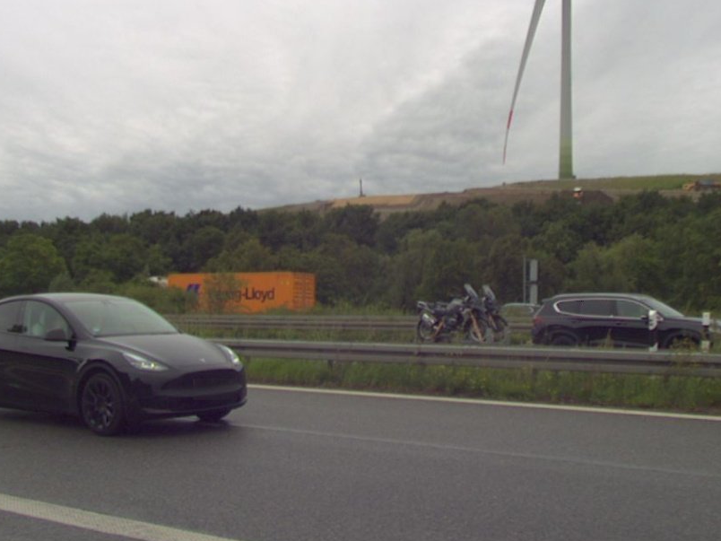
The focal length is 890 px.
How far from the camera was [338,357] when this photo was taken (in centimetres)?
1587

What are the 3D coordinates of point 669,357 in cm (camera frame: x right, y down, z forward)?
(426, 117, 1244)

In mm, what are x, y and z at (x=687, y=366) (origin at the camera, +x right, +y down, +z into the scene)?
(4441, 1277, 12276)

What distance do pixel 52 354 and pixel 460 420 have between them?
513 cm

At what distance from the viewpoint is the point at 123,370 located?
11.7 meters

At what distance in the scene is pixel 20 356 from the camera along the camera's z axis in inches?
429

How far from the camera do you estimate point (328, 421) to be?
10602 mm

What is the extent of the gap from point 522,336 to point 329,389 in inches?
137

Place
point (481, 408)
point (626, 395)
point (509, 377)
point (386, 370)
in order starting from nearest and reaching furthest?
point (481, 408) < point (626, 395) < point (509, 377) < point (386, 370)

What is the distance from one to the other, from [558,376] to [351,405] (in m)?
3.31

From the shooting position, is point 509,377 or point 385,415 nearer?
point 385,415

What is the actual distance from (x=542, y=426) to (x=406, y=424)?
1545mm

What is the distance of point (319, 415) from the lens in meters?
11.2

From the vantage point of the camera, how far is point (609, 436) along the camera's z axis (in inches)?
376

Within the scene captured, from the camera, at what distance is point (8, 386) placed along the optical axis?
437 inches

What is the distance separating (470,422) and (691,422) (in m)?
2.58

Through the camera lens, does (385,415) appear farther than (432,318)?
No

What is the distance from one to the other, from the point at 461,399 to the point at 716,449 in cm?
450

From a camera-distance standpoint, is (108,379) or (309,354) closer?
(108,379)

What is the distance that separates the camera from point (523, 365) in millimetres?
14370

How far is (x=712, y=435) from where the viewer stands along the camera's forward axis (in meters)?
9.46

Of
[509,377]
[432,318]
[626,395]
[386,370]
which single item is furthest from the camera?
[432,318]

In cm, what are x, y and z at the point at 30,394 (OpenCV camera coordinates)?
(-408, 149, 1092)
